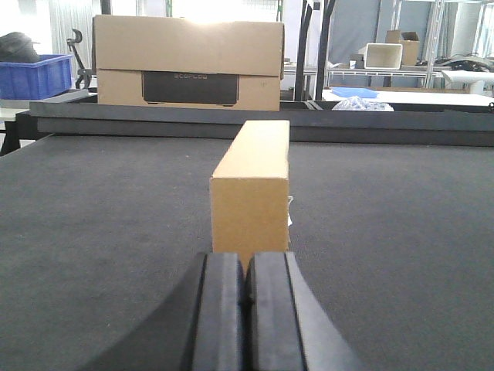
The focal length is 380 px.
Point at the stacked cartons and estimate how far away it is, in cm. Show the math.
Location: (189, 62)
Endpoints: (93, 59), (282, 67)
Size in pixels = sqrt((282 - 93)^2 + (67 - 59)^2) = 189 px
Physical size ≈ 49.0 cm
Distance from the camera = focal length * physical size / size in pixels = 380 * 49.0 / 189 = 98.5 cm
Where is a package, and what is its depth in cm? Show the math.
Location: (251, 194)
Endpoints: (210, 194), (288, 195)
Size in pixels = sqrt((288 - 210)^2 + (195 - 194)^2) = 78 px
Physical size ≈ 5.4 cm
Distance from the camera = focal length * physical size / size in pixels = 380 * 5.4 / 78 = 26.3 cm
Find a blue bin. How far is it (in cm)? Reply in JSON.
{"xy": [35, 73], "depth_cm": 157.4}
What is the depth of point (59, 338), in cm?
32.2
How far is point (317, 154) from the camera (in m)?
0.889
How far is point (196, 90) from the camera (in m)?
0.981
